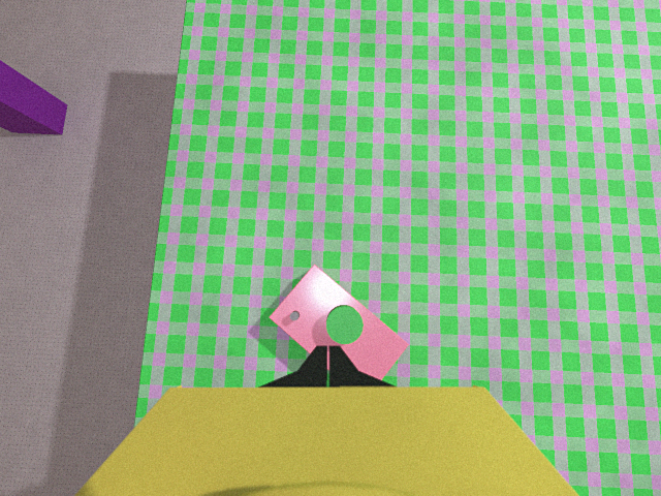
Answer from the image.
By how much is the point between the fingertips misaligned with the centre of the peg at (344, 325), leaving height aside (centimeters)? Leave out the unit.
1.2
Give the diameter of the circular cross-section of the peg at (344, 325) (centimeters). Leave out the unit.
2.5
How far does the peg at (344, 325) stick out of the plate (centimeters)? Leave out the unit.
1.1
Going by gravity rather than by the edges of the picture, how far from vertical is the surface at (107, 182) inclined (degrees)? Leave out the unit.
90
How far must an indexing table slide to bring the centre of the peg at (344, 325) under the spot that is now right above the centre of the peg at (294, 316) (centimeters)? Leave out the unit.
3.5
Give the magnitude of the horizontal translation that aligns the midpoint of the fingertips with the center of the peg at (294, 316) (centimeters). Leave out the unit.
2.6
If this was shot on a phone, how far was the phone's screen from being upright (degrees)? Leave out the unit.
83
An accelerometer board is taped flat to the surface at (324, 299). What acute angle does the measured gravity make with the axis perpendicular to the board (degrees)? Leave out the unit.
0
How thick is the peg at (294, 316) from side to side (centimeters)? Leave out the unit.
0.6
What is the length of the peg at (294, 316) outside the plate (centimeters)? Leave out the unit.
0.7
